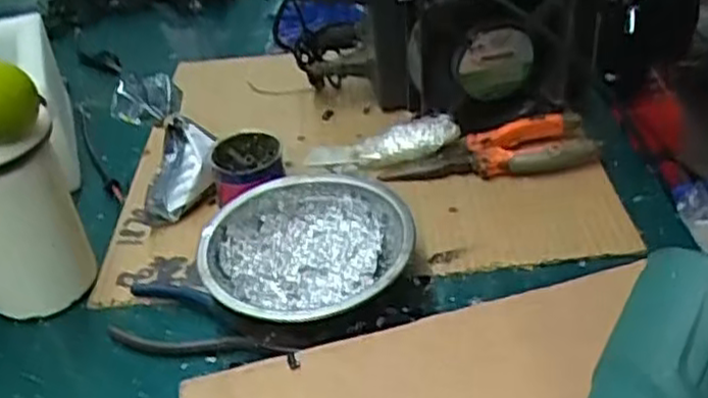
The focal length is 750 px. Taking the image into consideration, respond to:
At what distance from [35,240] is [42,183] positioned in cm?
3.5

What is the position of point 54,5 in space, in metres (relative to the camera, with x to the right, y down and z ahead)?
(-0.362, -0.234, 0.910)

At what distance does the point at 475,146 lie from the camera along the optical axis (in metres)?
0.557

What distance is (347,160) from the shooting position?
0.567 m

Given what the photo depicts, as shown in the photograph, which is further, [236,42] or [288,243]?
[236,42]

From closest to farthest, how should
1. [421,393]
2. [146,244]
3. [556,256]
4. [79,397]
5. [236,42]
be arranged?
[421,393] < [79,397] < [556,256] < [146,244] < [236,42]

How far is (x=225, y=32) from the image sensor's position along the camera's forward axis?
0.854 m

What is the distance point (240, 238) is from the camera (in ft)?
1.548

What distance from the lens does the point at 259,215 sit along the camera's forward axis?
19.05 inches

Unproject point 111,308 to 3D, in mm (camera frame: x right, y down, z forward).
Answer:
(-152, 69, 472)

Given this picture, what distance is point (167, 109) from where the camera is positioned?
0.533m

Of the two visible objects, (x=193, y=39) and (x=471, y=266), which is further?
(x=193, y=39)

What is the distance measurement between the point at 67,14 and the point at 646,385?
876mm

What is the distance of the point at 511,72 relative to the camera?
1.870 ft

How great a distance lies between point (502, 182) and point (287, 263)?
6.73 inches

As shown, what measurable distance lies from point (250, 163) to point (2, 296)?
0.175m

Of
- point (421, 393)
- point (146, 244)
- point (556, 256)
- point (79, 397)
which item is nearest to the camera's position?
point (421, 393)

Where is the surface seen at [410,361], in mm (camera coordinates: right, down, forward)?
(28, 80, 369)

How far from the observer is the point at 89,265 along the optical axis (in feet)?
1.596

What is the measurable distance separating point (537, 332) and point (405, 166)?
20.3 cm

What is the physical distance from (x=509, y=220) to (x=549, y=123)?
0.111 m

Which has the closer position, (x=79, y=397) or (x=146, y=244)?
(x=79, y=397)

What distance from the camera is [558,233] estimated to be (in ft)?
1.576
